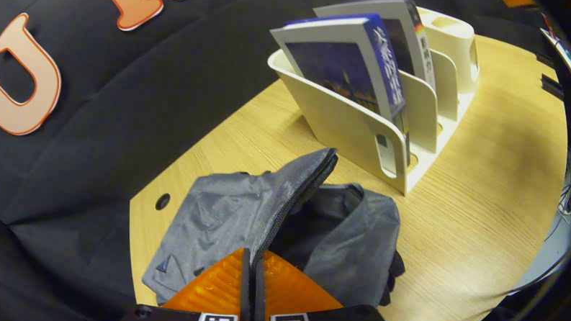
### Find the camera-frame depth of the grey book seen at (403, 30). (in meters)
Approx. 0.216 m.

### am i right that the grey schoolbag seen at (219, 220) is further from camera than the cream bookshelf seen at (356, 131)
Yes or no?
Yes.

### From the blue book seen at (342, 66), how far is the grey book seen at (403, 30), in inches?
Approx. 4.2 in.

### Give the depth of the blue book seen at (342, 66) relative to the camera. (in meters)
Approx. 0.247 m.

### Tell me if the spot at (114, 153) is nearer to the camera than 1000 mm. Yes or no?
Yes.

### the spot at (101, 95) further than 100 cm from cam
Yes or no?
No.

